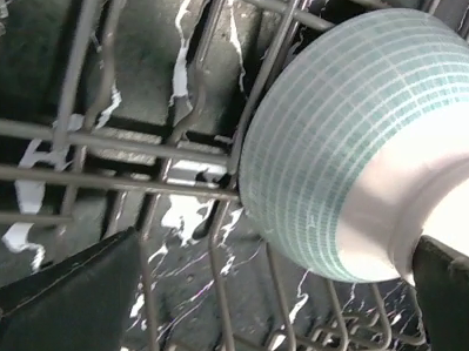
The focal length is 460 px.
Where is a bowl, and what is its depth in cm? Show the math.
Pixel: (375, 144)
Opposite edges: (346, 22), (399, 276)
Span in pixels = √((399 − 346)² + (276 − 22)²) = 259 px
Actual span ≈ 8.3 cm
Depth = focal length × actual span / span in pixels = 460 × 8.3 / 259 = 14.7 cm
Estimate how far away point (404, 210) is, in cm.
14.0
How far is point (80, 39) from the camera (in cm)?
12.2
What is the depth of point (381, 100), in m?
0.14
